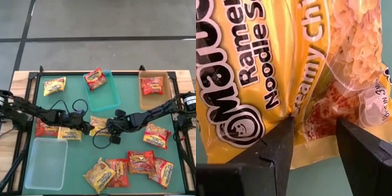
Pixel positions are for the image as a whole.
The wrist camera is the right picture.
Seen from the camera, of the surface at (335, 169) and the surface at (219, 117) the further one is the surface at (335, 169).
Seen from the camera, of the surface at (353, 81) and the surface at (312, 179) the further one is the surface at (312, 179).
Seen from the camera, of the surface at (323, 143) and the surface at (249, 71) the further one is the surface at (323, 143).
